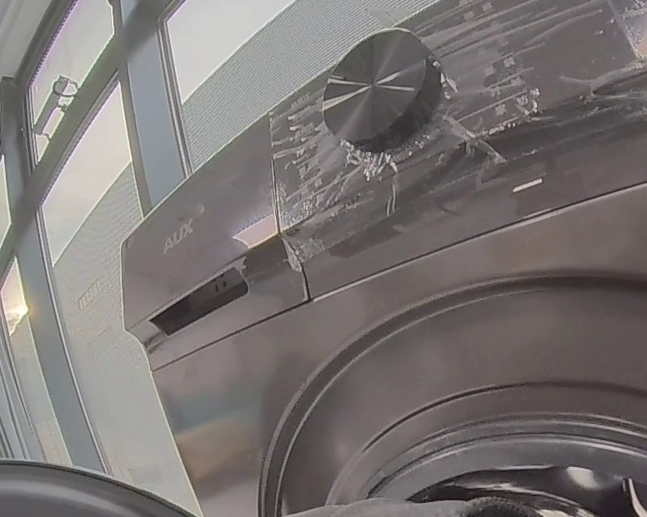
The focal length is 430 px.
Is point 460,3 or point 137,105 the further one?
point 137,105

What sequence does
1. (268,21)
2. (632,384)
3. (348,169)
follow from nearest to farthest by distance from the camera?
(632,384), (348,169), (268,21)

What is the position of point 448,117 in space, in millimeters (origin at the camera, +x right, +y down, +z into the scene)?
(53, -64, 190)

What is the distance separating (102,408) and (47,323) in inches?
30.33

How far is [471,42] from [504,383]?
0.526 ft

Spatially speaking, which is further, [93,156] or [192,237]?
[93,156]

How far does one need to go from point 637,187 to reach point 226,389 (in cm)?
28.1

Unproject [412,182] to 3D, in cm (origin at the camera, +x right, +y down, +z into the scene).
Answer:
(4.0, -3.6, 20.2)

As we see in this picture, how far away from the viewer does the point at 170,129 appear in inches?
57.94

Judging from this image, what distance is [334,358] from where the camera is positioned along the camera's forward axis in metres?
0.243

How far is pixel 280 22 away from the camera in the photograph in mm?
1230

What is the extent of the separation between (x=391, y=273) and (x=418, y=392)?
0.064m

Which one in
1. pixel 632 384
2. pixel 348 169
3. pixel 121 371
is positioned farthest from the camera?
pixel 121 371

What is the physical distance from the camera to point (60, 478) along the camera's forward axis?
256mm

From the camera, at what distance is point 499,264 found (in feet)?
0.596

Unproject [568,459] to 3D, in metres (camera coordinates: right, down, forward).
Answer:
(0.110, 0.087, 0.159)

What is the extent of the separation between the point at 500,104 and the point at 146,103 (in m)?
1.504

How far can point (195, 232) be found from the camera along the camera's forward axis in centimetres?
31.3

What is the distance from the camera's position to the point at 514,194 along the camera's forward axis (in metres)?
0.175

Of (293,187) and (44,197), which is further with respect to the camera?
(44,197)

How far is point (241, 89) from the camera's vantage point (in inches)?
51.96

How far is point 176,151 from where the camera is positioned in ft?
4.782

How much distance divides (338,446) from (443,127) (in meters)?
0.189
